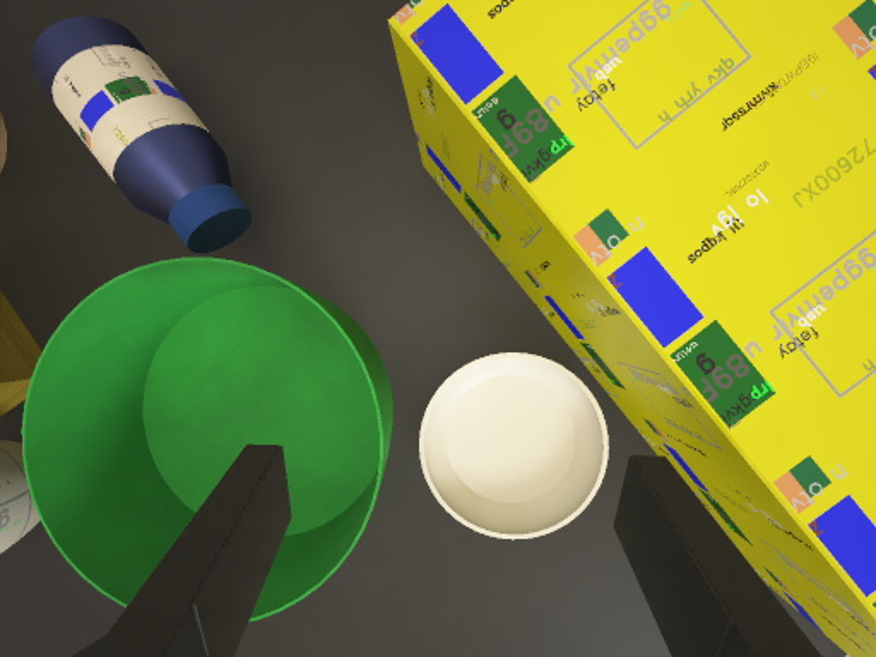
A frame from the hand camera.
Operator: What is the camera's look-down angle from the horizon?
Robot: 87°
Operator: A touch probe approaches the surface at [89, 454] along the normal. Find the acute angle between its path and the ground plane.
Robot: 5°
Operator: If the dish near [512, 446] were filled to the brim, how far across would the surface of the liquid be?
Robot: 3 inches
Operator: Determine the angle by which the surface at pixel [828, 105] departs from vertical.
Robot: 90°
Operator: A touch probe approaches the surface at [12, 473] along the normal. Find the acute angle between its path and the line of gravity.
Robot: 82°
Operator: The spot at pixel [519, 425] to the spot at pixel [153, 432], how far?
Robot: 7 inches
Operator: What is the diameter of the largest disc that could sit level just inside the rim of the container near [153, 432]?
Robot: 5 inches
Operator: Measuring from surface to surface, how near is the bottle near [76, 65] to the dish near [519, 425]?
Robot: 4 inches
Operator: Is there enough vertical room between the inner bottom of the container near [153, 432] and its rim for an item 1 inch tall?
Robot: Yes
